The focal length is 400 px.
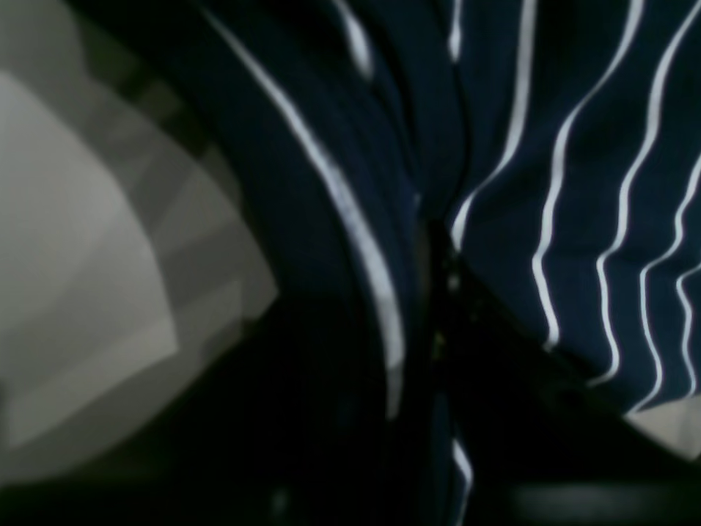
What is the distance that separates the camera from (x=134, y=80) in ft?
0.32

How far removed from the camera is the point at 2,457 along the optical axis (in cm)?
9.1

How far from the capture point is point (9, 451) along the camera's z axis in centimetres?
9.2

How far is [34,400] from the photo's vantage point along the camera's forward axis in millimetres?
93

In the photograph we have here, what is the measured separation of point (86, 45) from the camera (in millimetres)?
93
